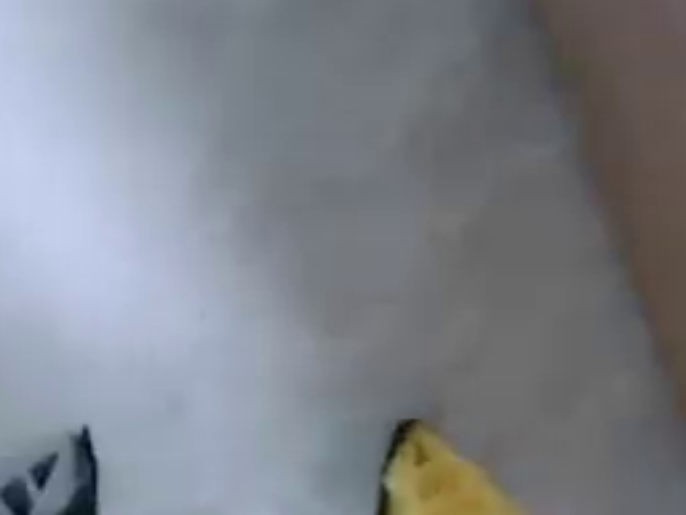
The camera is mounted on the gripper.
How far away from the viewer does the spot at (617, 460) sit?
Answer: Estimated at 13cm.
Would the spot at (399, 358) be more than 20cm from the camera in this shot?
Answer: No.
In this picture, how far from the camera is the spot at (409, 9)?
Answer: 11cm from the camera.
What's the z-distance of the spot at (9, 284) from the camera?
Answer: About 11cm from the camera.
Checking: how far is the spot at (353, 470) from my camera right now?
Answer: About 13cm.
